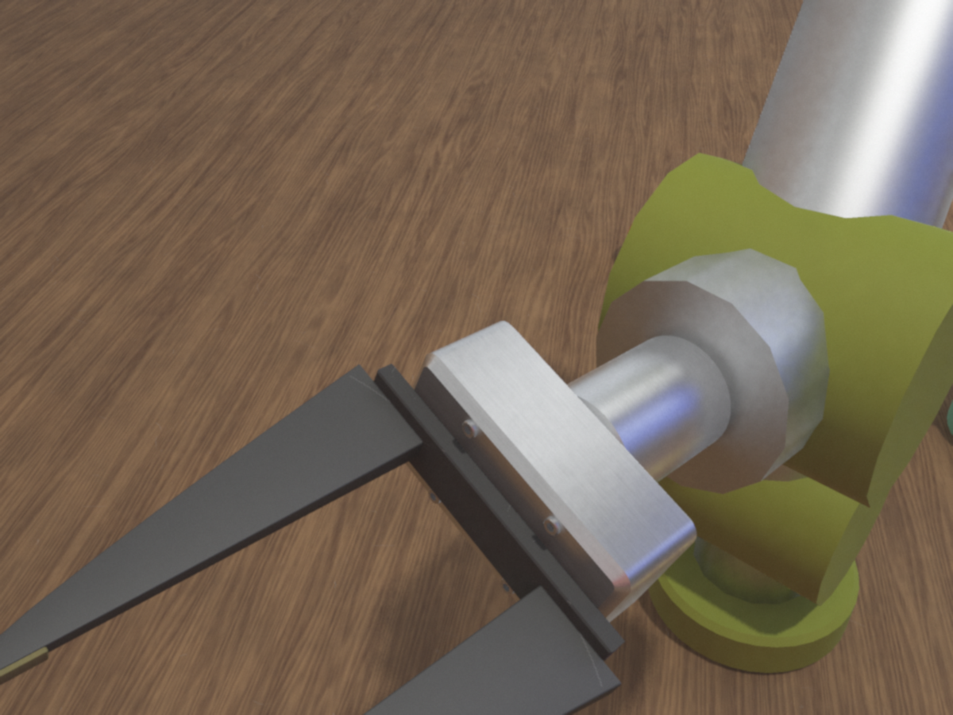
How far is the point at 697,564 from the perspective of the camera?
590 mm

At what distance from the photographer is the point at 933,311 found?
0.282 meters

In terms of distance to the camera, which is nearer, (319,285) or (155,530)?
(155,530)

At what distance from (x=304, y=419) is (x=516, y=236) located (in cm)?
74.8

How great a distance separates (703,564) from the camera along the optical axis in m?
0.581

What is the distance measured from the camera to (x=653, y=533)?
23.5 cm

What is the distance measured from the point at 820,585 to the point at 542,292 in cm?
45.5

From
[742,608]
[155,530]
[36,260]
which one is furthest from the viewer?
[36,260]

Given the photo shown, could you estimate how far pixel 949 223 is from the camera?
3.214 feet

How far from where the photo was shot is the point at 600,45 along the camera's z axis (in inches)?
55.54

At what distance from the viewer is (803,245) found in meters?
0.307

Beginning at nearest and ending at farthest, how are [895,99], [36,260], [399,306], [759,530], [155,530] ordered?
[155,530] → [895,99] → [759,530] → [399,306] → [36,260]

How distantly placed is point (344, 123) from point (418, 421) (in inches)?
40.19

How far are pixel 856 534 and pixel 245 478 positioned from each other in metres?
0.408

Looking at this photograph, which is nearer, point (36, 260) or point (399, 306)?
point (399, 306)

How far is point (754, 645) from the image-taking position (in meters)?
0.547

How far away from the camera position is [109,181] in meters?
1.093

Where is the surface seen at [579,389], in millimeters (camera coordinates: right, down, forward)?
(30, 9, 270)

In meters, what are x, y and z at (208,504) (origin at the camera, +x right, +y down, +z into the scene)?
(-0.066, 0.036, 0.225)

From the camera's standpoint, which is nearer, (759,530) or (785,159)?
(785,159)

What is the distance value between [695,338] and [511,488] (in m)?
0.091

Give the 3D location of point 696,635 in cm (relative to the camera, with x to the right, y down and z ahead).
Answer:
(13.6, 17.2, 56.7)

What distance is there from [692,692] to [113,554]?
1.439 ft
